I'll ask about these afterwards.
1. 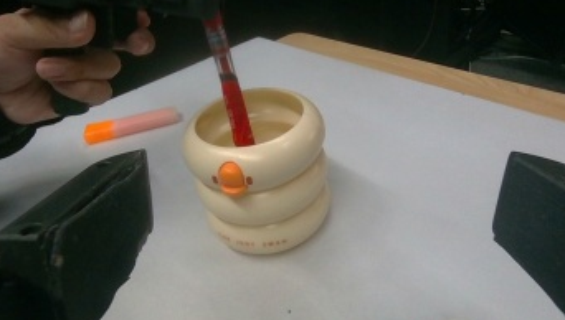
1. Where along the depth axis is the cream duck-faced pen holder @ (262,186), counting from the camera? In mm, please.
approx. 228 mm
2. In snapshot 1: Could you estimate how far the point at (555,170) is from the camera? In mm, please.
approx. 73 mm
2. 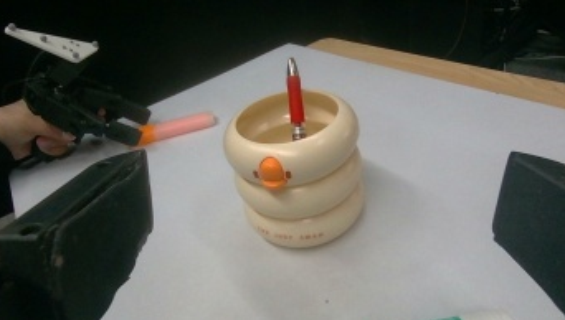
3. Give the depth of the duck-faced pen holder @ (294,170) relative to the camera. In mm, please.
approx. 235 mm
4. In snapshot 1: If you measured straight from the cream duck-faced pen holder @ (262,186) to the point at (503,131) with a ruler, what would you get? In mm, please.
approx. 269 mm
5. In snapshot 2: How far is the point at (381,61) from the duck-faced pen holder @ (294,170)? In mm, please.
approx. 425 mm
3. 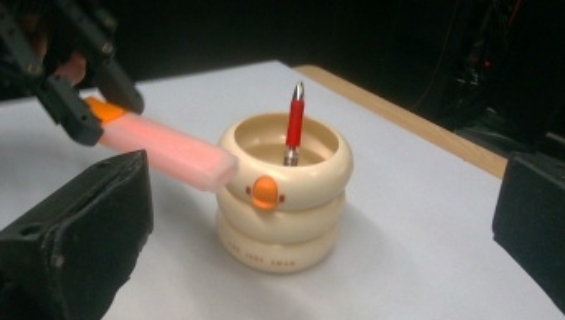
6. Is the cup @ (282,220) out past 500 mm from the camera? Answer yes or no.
no
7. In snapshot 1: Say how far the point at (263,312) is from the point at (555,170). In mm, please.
approx. 208 mm
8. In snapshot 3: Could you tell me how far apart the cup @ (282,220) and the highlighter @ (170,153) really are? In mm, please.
approx. 94 mm
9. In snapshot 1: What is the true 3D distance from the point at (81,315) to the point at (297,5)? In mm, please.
approx. 1529 mm
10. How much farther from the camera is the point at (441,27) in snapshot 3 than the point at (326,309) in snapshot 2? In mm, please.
1115 mm
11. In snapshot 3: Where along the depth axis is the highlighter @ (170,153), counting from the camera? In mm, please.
approx. 189 mm
